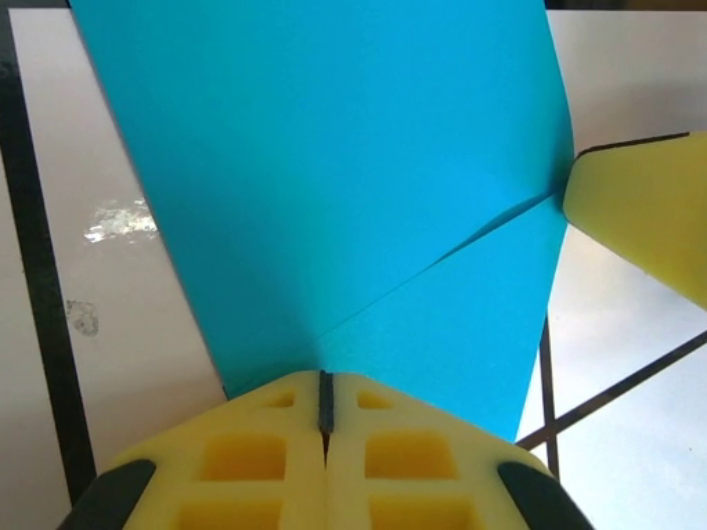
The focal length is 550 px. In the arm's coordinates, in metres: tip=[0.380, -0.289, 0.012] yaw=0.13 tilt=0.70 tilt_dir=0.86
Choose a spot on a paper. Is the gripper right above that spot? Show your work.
Paper: at (321, 114)
Going straight down, the gripper lands at: (317, 395)
Gap right in the image ≈ 0.000 m
Gap up in the image ≈ 0.049 m
Image right, in the arm's axes = (cos(yaw), sin(yaw)) = (cos(0.13), sin(0.13)) = (0.992, 0.130)
Image up, in the arm's axes = (-sin(yaw), cos(yaw)) = (-0.130, 0.992)
Move = gap right * image right + gap up * image up = 0.000 * (0.992, 0.130) + 0.049 * (-0.130, 0.992) = (-0.006, 0.049) m
Goal = tip + move = (0.380, -0.289) + (-0.006, 0.049) = (0.374, -0.240) m
Length of the move = sqrt((-0.006)^2 + 0.049^2) = 0.049 m
Lined up (within 0.02 m)? 0.049 >= 0.02, so no
